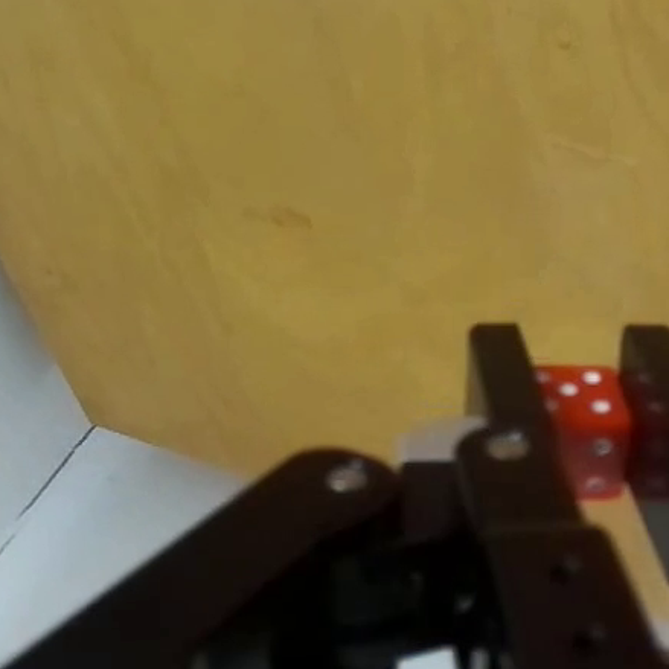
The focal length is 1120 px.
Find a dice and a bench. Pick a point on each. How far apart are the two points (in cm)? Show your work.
Dice: at (593, 425), depth ≈ 15.3 cm
Bench: at (445, 108), depth ≈ 31.9 cm
Offset across the image ≈ 6.9 cm
Depth offset = 31.9 - 15.3 = 16.6 cm
Distance = √(offset across the image² + depth offset²) = √(6.9² + 16.6²) = 18.0 cm
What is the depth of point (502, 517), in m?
0.108
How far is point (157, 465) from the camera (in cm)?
64.3
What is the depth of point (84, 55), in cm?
38.2
